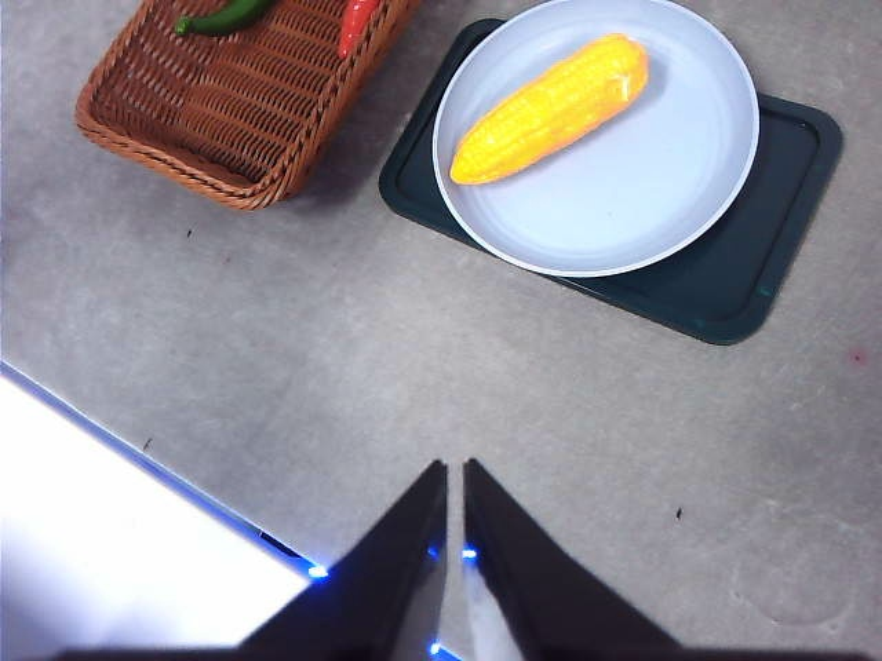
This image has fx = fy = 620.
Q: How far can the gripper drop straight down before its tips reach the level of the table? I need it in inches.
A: The drop is 10.1 inches.
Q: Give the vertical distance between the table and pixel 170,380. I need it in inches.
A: Its height is 0.0 inches.
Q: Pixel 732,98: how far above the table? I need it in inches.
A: Its height is 0.8 inches.
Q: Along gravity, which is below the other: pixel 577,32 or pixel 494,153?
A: It's pixel 577,32.
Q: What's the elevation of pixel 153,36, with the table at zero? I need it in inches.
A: Its height is 1.8 inches.
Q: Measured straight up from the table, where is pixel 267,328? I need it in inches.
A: Its height is 0.0 inches.
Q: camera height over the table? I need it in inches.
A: It's 14.9 inches up.
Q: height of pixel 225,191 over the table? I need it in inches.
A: It's 2.3 inches up.
